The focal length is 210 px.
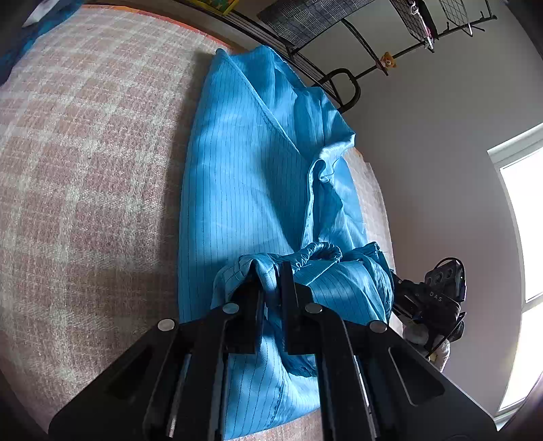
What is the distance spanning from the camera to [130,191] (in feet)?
0.401

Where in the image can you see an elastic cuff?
[319, 249]

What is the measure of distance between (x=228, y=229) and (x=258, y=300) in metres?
0.069

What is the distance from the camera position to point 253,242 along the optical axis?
16.8 cm

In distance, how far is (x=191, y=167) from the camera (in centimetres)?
14.8

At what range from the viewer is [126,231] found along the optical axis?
11.3cm

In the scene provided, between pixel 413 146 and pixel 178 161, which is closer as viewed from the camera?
pixel 178 161

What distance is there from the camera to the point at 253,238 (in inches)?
6.64

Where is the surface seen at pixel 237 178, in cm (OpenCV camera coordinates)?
(-2.9, -3.1, 17.1)

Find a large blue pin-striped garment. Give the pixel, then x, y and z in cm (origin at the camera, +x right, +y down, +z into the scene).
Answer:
(244, 176), at (-2.4, -3.4, 17.8)

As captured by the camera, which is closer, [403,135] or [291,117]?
[291,117]

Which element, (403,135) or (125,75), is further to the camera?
(403,135)

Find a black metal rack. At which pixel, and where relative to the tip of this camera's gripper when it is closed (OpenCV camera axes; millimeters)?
(342, 88), offset (428, -800, 911)

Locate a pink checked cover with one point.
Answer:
(85, 169)

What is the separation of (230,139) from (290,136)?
0.122 m

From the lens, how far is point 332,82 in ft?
3.239

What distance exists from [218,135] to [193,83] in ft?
0.304

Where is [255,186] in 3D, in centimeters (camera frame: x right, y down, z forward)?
(-1.5, -2.6, 18.5)

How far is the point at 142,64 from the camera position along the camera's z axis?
5.85 inches

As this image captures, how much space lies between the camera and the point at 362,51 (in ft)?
3.037

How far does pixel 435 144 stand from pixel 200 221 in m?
1.230
